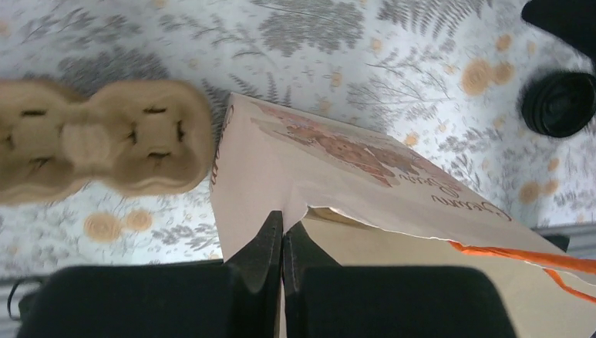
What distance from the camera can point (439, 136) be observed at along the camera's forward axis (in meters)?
0.457

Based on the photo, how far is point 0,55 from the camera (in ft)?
1.005

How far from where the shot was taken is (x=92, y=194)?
14.31 inches

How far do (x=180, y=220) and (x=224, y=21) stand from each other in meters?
0.234

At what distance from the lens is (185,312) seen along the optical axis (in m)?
0.031

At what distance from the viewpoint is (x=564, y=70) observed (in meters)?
0.476

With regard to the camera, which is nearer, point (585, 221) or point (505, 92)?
point (505, 92)

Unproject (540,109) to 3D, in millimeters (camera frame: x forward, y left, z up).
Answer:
(439, -319, 78)

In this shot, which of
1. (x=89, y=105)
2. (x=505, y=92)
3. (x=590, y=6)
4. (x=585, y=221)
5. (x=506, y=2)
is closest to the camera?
(x=590, y=6)

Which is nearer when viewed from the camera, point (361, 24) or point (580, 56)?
point (361, 24)

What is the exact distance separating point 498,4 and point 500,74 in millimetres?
88

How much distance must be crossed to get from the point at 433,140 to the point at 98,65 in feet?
1.356

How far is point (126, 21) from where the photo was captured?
1.066 ft

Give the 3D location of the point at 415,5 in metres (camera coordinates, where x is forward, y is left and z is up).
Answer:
(0.394, -0.140, 0.194)

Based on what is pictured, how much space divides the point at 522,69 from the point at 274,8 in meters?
0.349

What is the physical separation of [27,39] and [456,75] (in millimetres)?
482

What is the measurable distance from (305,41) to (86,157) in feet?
0.831

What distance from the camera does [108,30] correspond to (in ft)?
1.060

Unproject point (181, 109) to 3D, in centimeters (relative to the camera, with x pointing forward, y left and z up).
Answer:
(31.6, 11.2, 5.7)

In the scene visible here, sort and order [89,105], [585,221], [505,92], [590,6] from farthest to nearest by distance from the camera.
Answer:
[585,221] → [505,92] → [89,105] → [590,6]

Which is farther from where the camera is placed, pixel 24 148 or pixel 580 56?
pixel 580 56

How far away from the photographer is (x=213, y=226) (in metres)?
0.412

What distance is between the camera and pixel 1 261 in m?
0.360
